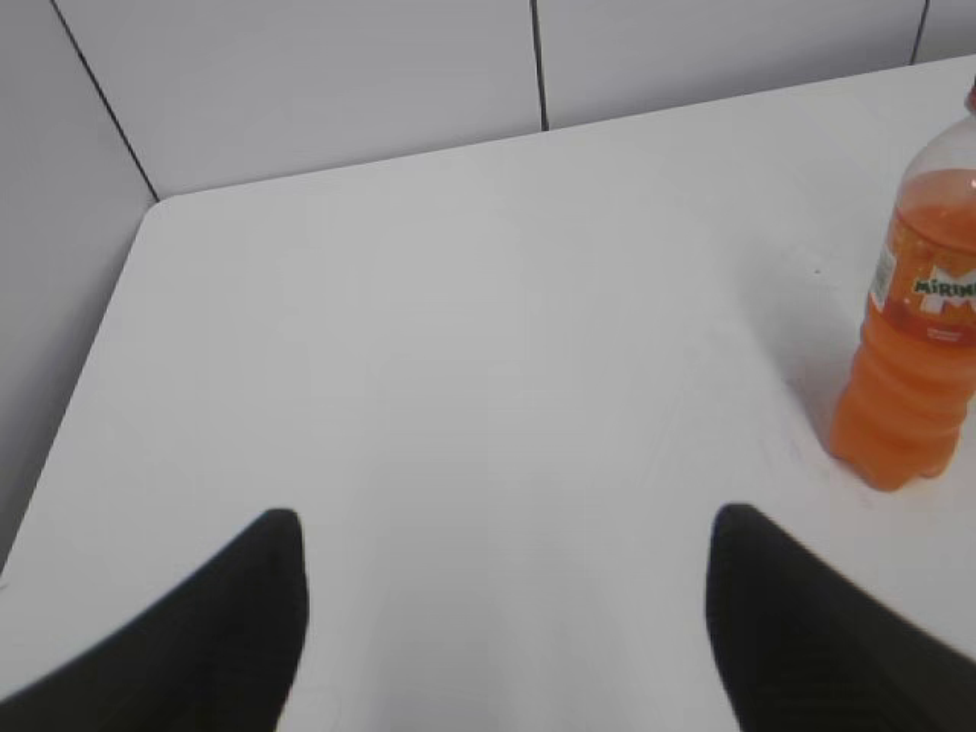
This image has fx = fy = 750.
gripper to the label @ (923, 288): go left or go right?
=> right
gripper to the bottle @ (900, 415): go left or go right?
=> right
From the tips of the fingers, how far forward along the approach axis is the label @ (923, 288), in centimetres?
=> 20.9 centimetres
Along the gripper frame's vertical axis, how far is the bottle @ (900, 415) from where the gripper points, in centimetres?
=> 8.7 centimetres down
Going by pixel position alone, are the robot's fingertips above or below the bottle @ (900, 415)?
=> below
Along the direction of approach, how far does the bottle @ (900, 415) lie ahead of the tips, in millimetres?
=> 227 millimetres
